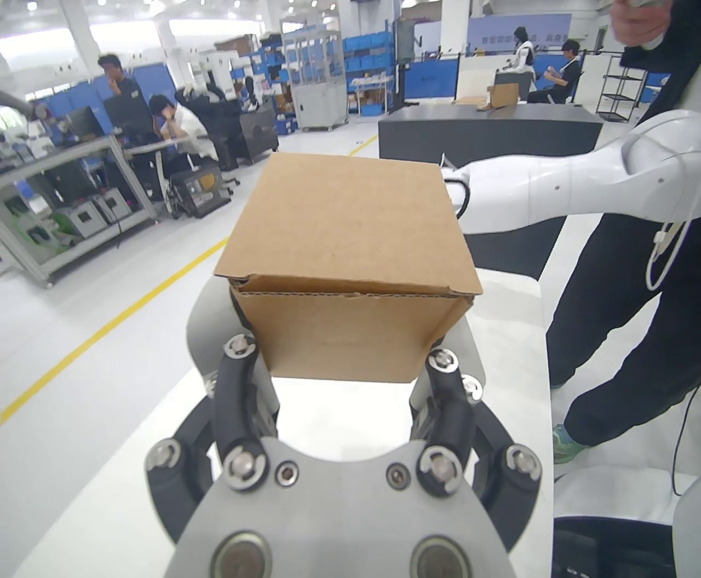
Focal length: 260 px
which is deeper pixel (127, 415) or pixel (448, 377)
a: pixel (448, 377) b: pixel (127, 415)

b: pixel (127, 415)

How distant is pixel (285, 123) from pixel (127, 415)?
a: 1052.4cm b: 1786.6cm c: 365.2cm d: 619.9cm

d: 619.9cm

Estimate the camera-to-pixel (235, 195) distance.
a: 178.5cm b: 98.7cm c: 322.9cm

c: 322.9cm

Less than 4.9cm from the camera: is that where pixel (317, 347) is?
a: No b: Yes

a: No

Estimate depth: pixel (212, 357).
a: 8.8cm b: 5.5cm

a: 8.8cm

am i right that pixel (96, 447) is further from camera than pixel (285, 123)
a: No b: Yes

a: No

